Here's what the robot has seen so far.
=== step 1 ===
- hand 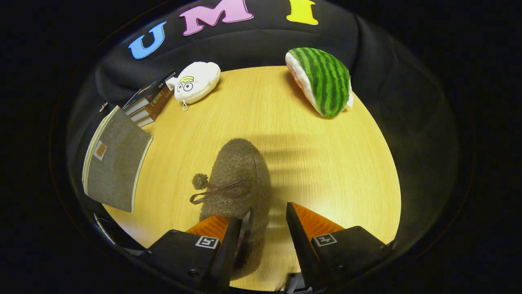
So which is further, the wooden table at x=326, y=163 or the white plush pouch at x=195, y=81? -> white plush pouch
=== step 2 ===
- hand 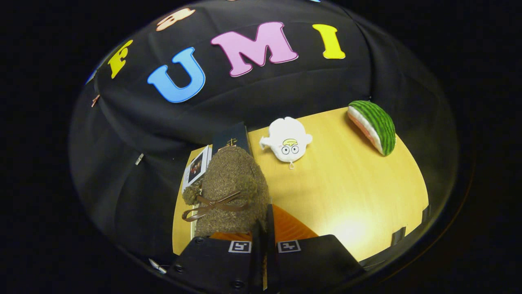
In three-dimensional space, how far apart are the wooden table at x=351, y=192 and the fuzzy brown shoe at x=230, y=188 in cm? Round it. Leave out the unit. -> 40
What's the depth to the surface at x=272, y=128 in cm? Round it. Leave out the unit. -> 51
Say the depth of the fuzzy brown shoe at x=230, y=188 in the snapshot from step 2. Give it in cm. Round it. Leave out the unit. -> 13
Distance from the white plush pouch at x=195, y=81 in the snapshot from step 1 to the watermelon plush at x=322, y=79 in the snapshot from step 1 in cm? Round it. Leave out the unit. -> 33
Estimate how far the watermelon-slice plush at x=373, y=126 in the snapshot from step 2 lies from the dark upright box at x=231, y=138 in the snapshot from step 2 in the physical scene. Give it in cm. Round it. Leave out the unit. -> 55
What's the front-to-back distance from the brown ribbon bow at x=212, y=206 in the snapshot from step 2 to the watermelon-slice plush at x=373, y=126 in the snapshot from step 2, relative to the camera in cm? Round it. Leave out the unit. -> 23
